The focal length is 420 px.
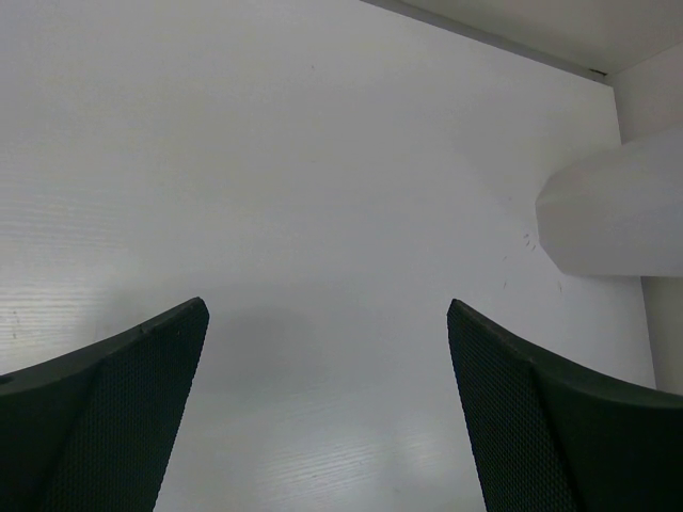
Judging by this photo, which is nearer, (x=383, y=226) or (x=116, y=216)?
(x=116, y=216)

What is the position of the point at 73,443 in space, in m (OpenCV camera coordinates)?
(-0.049, 0.033, 0.076)

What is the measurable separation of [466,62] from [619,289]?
0.451 meters

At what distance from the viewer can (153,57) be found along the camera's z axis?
37.9 centimetres

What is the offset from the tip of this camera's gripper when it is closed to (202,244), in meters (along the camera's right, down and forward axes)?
(-0.120, -0.030, 0.229)

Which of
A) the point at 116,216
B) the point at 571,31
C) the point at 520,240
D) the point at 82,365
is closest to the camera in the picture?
the point at 82,365

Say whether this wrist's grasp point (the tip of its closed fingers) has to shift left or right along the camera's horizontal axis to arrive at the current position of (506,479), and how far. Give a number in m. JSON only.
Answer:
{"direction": "right", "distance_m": 0.043}

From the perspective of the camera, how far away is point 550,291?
23.92 inches

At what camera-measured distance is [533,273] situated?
59.4 cm

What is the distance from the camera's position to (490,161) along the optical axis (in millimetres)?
581

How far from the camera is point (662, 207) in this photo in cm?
46.6

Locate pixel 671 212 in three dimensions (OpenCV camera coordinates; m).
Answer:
(0.365, -0.052, 0.458)

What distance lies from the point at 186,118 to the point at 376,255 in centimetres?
23.6

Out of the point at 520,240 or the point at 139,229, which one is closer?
the point at 139,229

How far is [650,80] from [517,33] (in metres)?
0.293

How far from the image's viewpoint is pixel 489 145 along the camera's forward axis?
0.584 meters

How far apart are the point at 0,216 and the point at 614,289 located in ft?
2.646

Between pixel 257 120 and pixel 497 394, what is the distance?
0.384m

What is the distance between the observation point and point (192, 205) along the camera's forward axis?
0.379 m

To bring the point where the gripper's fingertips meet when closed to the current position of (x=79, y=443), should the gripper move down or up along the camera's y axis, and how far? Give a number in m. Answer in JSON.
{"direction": "down", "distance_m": 0.018}

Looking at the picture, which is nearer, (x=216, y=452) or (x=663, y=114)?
(x=216, y=452)

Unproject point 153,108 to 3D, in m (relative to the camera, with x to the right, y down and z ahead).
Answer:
(-0.169, -0.136, 0.373)

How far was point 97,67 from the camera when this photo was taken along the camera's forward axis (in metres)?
0.355

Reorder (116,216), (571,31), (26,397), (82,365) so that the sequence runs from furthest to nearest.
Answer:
(571,31) > (116,216) > (82,365) > (26,397)

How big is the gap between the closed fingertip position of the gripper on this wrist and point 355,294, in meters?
0.301

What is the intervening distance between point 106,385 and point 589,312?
28.09 inches

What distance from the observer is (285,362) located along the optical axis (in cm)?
40.2
